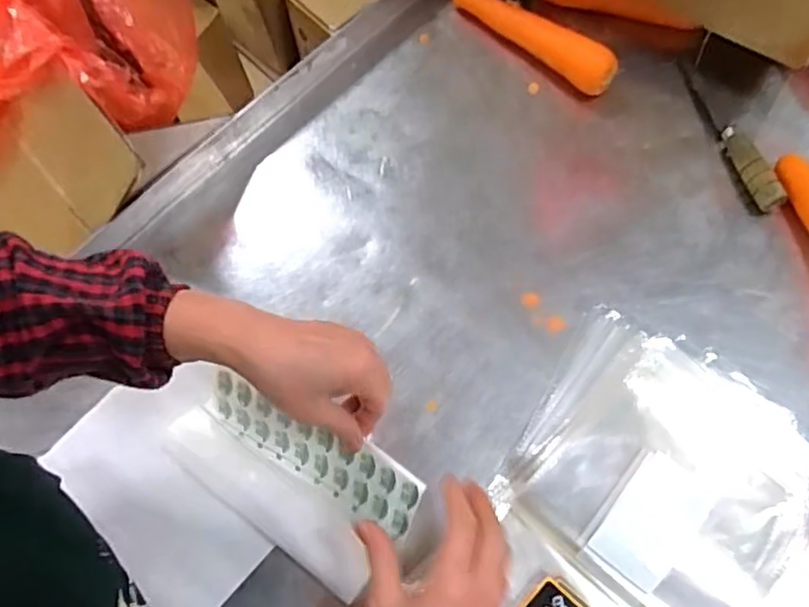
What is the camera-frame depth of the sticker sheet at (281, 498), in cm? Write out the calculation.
Edges: (187, 368), (403, 539)
Real span parallel to the image plane ≈ 22.7 cm
Apparent span = √((403 - 187)² + (539 - 368)²) = 275 px
Focal length ≈ 620 px
Distance from the camera = focal length · real span / apparent span = 620 · 22.7 / 275 = 51.2 cm
